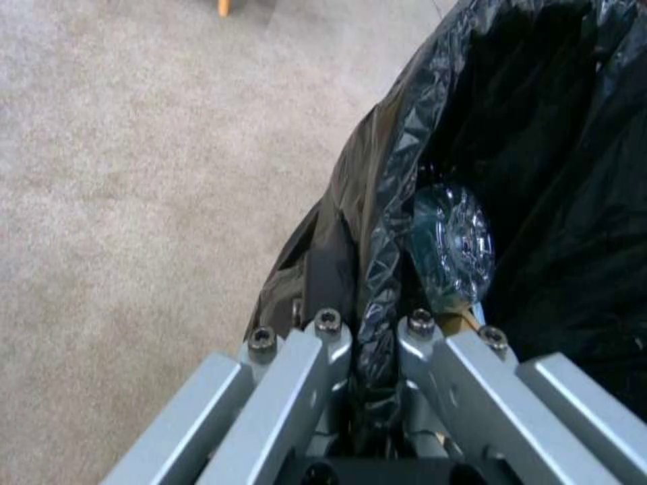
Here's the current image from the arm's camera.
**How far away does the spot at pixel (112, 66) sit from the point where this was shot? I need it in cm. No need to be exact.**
78 cm

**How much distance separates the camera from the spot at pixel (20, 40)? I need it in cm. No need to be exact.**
73 cm

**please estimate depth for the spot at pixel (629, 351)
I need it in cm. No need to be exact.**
19 cm

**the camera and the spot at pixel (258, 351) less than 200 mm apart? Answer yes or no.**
yes

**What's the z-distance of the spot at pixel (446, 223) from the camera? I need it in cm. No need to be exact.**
19 cm

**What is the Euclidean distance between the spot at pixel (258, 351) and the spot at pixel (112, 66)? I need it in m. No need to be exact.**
0.90 m

